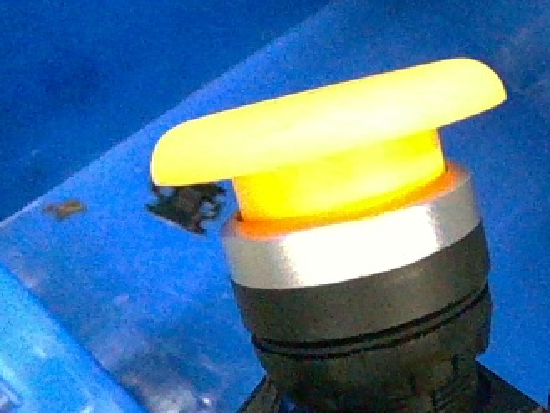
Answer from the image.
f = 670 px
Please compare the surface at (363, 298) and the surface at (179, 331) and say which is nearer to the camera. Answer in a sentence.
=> Depth-wise, of the surface at (363, 298) and the surface at (179, 331), the nearer is the surface at (363, 298).
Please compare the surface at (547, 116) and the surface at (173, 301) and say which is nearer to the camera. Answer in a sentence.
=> Depth-wise, of the surface at (547, 116) and the surface at (173, 301), the nearer is the surface at (173, 301).
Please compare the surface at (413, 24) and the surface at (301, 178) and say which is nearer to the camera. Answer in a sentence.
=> Depth-wise, of the surface at (413, 24) and the surface at (301, 178), the nearer is the surface at (301, 178).
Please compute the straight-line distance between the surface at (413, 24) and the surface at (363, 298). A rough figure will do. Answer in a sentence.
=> The distance from the surface at (413, 24) to the surface at (363, 298) is 0.37 m.
